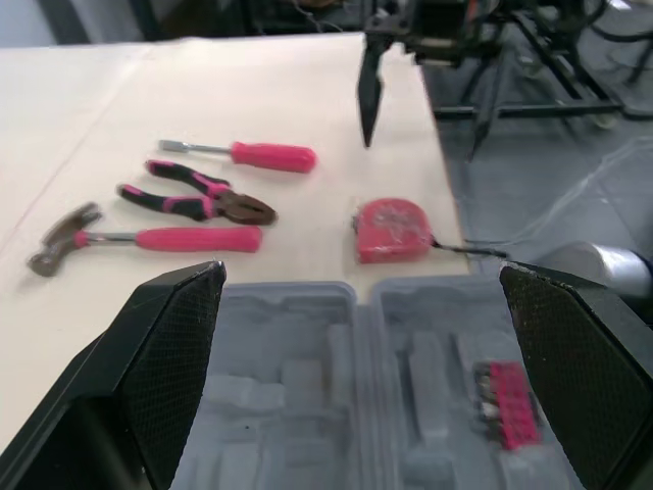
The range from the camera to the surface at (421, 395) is 8.9 inches.
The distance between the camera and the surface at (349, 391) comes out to 9.1 inches.
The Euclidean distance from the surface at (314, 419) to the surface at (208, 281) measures 6.5 inches.
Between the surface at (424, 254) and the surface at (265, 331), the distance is 5.3 inches.
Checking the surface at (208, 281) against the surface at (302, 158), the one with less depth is the surface at (208, 281).
